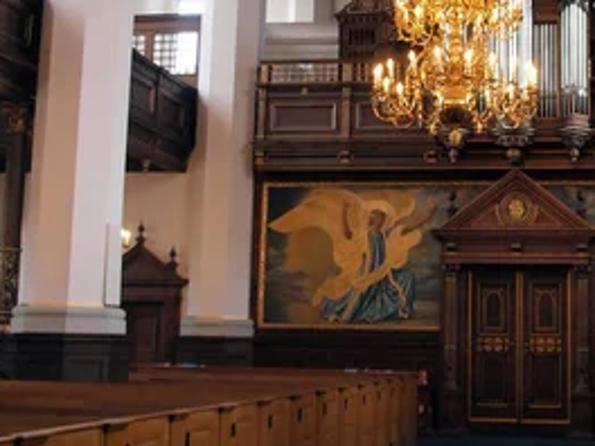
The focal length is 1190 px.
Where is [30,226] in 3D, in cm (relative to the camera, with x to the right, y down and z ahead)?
(-255, 2, 1181)

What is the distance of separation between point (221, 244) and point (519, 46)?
4921mm

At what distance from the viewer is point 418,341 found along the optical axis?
16.6m

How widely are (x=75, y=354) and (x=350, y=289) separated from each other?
6189mm

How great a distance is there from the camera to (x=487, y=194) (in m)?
16.4

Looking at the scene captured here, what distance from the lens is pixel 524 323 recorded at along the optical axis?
1644cm

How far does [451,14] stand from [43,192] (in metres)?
4.31

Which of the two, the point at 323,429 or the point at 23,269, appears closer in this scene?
the point at 323,429

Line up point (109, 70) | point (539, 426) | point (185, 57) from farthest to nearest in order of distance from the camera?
point (185, 57)
point (539, 426)
point (109, 70)

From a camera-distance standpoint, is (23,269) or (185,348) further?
(185,348)

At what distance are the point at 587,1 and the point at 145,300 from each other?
25.1 ft

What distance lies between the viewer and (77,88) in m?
11.8

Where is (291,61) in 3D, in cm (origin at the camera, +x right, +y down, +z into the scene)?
(-8, -231, 1703)

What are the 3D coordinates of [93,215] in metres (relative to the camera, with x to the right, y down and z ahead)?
(-1.94, -0.08, 11.69)

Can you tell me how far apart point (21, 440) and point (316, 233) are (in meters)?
11.8

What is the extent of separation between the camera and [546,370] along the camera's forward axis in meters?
16.3

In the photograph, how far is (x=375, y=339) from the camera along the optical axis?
16.7 m

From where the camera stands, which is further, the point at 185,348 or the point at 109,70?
the point at 185,348

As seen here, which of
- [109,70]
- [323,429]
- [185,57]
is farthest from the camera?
[185,57]

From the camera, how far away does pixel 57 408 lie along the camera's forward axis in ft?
24.4

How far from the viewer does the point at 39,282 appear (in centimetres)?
1148

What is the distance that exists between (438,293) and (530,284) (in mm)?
1299

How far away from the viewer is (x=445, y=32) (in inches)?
463
